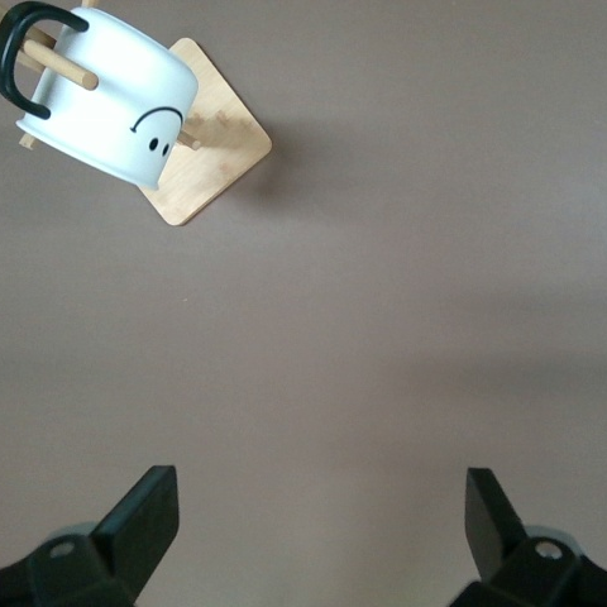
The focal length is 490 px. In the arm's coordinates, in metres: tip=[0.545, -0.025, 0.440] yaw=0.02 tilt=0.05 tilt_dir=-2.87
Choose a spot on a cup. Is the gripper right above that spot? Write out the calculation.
Cup: pixel (119, 127)
Where the gripper would land: (362, 323)
Offset right in the picture ~ -0.137 m
Offset up in the picture ~ 0.163 m
Picture right, in the arm's axes = (cos(yaw), sin(yaw)) = (cos(0.02), sin(0.02)) = (1.000, 0.020)
Picture up, in the arm's axes = (-sin(yaw), cos(yaw)) = (-0.020, 1.000)
Move = offset right * picture right + offset up * picture up = -0.137 * (1.000, 0.020) + 0.163 * (-0.020, 1.000) = (-0.140, 0.160) m
New position = tip + move = (0.545, -0.025) + (-0.140, 0.160) = (0.405, 0.135) m
Length of the move = sqrt((-0.140)**2 + 0.160**2) = 0.213 m
Lined up (within 0.02 m)? 0.213 >= 0.02, so no
